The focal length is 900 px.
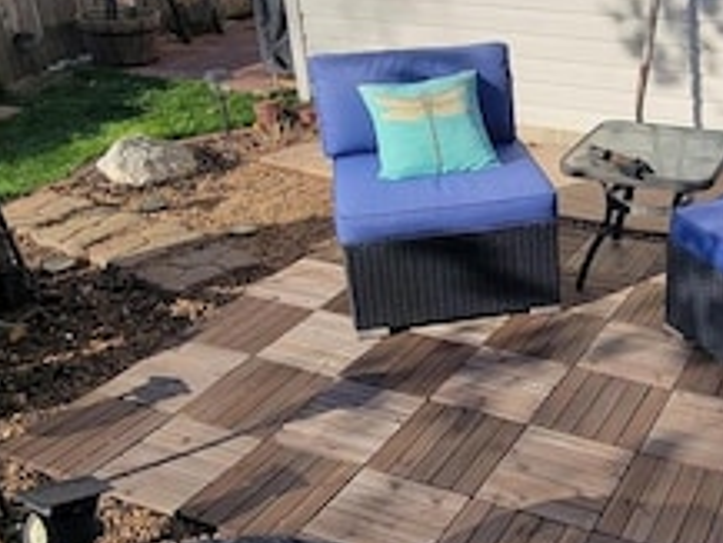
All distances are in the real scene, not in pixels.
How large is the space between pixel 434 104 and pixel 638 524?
2274 mm

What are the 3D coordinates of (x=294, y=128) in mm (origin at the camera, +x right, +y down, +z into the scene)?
(-441, -1116, 7365)

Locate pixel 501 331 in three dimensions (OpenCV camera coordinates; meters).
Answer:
(0.67, 0.28, 4.20)

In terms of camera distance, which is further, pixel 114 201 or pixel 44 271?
pixel 114 201

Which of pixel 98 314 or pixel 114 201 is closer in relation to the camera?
pixel 98 314

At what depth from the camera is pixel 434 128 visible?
434 centimetres

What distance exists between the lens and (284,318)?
4.59 meters

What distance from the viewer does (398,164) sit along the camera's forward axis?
171 inches

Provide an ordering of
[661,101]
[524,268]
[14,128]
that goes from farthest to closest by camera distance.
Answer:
[14,128]
[661,101]
[524,268]

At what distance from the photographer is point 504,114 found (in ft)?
15.3

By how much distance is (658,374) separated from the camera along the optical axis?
3.69 m

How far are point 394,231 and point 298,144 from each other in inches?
129

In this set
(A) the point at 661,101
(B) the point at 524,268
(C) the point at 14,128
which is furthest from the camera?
(C) the point at 14,128

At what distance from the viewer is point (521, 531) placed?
2.99 m

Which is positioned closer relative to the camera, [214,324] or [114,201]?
[214,324]

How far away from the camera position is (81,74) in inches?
386

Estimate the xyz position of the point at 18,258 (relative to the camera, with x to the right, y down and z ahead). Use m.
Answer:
(-1.53, -0.06, 4.84)

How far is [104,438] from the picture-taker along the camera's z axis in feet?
12.7

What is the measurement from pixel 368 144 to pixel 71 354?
165 centimetres

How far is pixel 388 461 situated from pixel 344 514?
0.99 feet

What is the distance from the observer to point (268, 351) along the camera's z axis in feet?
14.1

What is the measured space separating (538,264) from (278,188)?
2600 mm

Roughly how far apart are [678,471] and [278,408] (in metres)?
1.65
